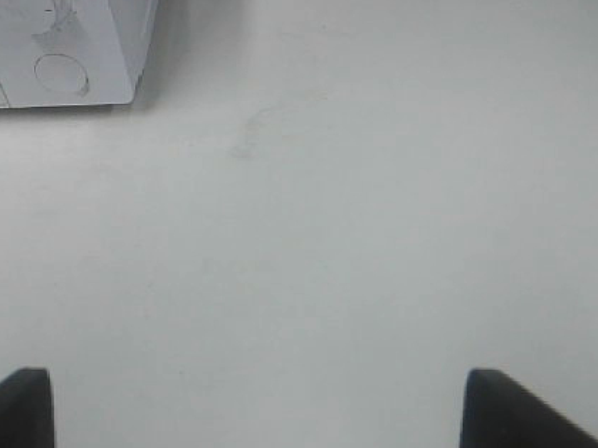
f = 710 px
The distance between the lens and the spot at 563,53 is 57.5 centimetres.
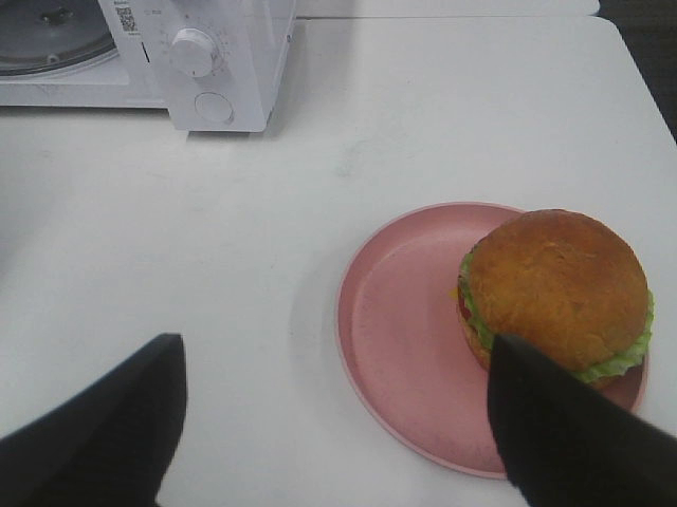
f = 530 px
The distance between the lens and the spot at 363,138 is 53.7 centimetres.
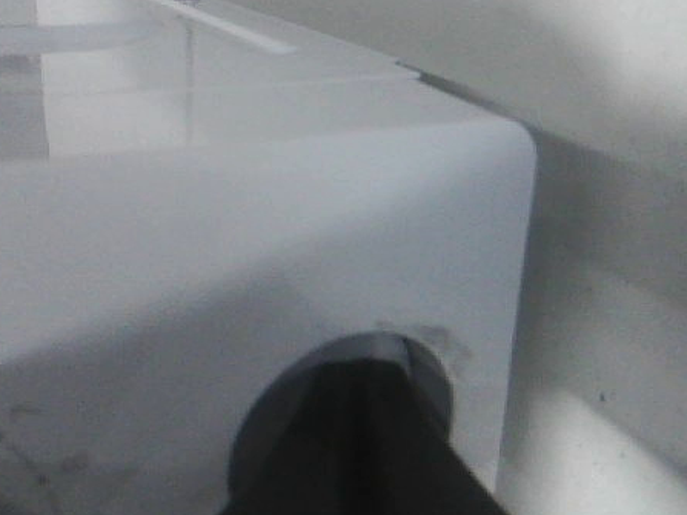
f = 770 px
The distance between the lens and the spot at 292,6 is 22.7 centimetres.
